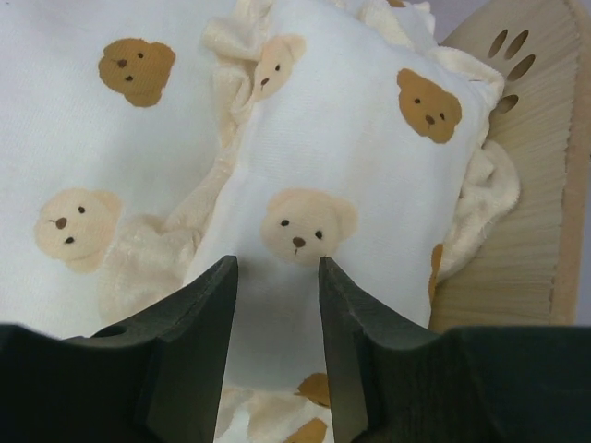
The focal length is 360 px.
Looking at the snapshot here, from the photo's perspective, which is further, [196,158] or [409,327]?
[196,158]

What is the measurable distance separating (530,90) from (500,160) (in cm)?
4.3

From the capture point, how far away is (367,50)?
0.169 meters

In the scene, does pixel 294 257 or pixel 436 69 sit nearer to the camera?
pixel 294 257

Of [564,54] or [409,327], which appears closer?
[409,327]

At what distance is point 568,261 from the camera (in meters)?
0.154

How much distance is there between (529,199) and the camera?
17.8cm

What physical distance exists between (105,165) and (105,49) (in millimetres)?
61

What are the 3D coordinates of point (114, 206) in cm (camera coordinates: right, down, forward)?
(-8.3, -0.6, 16.6)

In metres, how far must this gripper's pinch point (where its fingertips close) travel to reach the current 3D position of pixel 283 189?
0.032

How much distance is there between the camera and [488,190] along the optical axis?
197 millimetres

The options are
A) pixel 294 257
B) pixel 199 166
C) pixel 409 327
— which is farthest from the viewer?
pixel 199 166

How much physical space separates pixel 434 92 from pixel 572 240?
92 mm

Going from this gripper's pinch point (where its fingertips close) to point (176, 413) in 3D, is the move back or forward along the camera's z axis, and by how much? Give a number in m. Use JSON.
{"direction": "back", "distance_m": 0.077}

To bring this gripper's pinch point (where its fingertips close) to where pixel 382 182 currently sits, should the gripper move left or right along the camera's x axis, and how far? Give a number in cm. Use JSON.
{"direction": "right", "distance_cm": 4.7}

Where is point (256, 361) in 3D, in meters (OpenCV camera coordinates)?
(-0.015, 0.060, 0.151)

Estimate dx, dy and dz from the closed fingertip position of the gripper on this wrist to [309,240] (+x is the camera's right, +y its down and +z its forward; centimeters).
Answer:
(1.3, -1.1, 0.1)

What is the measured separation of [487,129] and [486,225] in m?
0.058

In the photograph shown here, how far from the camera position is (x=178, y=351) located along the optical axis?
72 millimetres

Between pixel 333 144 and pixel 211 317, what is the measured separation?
0.303ft

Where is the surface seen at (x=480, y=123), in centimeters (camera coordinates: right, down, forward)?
(10.5, -5.4, 20.0)

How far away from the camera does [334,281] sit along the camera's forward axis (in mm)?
113

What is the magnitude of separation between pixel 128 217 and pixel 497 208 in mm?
188

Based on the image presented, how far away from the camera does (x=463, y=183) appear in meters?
0.199

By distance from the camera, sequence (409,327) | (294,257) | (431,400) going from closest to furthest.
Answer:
(431,400) < (409,327) < (294,257)

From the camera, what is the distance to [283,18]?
16.8 cm

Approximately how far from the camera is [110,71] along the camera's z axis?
0.571 ft
